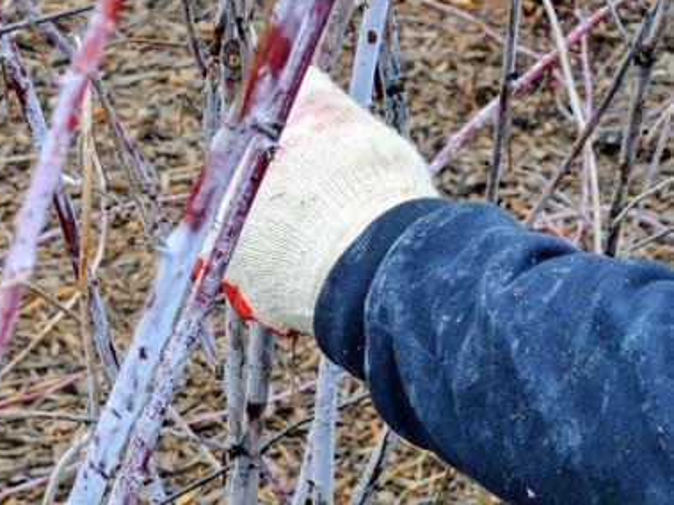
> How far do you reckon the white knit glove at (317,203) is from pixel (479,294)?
0.106 meters
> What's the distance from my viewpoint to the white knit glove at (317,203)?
1.111 meters
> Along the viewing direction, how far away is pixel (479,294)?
1.060 meters
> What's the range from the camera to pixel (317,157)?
1.110 meters
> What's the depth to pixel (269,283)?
1.117 meters
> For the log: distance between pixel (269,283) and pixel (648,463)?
0.221 meters
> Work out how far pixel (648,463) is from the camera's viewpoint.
1.025 meters
